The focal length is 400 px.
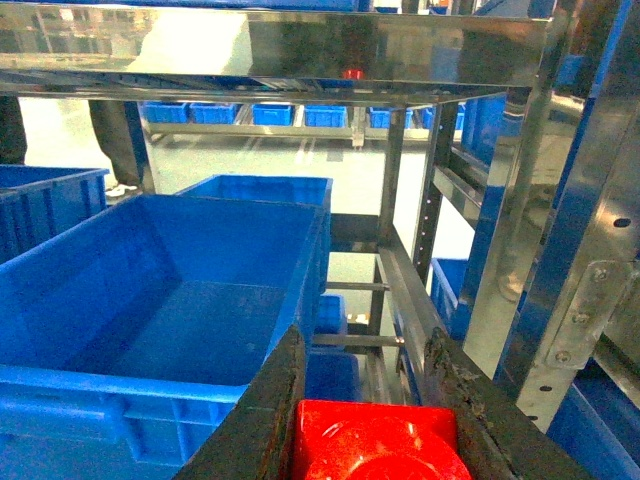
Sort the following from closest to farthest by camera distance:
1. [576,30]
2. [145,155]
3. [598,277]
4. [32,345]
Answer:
[576,30] < [598,277] < [32,345] < [145,155]

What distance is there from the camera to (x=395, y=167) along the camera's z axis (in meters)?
1.018

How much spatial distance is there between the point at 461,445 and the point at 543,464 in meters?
0.016

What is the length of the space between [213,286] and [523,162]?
0.565 meters

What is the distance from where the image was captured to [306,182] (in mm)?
1078

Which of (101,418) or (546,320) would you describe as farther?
(546,320)

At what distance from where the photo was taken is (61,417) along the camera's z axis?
27.5cm

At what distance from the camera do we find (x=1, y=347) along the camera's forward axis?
415mm

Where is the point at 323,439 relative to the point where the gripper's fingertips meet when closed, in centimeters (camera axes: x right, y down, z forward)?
(-1.0, 1.2, -2.8)

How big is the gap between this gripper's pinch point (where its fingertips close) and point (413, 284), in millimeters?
760

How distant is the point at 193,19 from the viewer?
0.262 m

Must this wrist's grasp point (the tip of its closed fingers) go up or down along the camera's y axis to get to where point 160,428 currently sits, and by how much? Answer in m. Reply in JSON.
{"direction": "down", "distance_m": 0.108}

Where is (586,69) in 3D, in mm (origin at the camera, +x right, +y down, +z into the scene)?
(170, -119, 260)

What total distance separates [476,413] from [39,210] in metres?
1.012

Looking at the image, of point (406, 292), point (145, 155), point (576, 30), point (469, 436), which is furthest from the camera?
point (145, 155)

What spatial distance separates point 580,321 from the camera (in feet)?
1.288

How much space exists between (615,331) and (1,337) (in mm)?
617

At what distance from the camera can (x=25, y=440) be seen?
30.7cm

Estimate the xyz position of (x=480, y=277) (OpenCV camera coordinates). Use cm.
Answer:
(13.4, 2.3, 35.0)

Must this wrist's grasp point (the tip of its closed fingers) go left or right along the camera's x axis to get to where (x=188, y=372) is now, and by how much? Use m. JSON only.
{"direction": "left", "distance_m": 0.196}

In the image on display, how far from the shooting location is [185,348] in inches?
22.81

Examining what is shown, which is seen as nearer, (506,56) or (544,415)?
(506,56)

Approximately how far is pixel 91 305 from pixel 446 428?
0.604 meters

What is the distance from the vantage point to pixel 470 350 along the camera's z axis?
1.275 feet

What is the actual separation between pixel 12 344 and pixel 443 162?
2.848 feet

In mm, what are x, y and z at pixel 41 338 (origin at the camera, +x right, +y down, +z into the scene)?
(-341, 104, 473)

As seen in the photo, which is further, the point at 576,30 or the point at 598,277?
the point at 598,277
